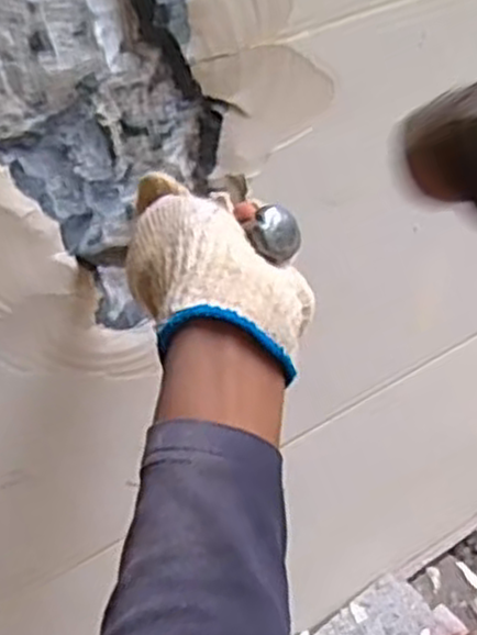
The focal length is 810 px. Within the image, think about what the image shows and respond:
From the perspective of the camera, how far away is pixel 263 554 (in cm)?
31.7

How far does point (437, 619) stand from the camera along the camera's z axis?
823 mm

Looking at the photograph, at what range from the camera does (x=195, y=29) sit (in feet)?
1.546

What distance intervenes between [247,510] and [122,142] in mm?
255

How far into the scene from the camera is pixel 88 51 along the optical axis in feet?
1.505

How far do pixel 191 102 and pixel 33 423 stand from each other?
0.732 ft

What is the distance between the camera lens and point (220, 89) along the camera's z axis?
0.493m

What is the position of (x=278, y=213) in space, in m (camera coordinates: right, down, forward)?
(0.020, -0.048, 0.382)

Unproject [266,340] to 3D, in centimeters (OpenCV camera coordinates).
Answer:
(1.3, 1.0, 35.1)

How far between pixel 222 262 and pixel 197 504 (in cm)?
10.8

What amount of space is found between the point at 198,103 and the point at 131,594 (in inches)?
11.90

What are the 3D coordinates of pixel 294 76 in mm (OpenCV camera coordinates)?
(36, -149, 512)

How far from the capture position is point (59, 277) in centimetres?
50.0

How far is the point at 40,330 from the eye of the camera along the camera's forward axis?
20.02 inches

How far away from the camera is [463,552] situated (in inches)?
37.26

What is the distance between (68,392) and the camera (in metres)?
0.540
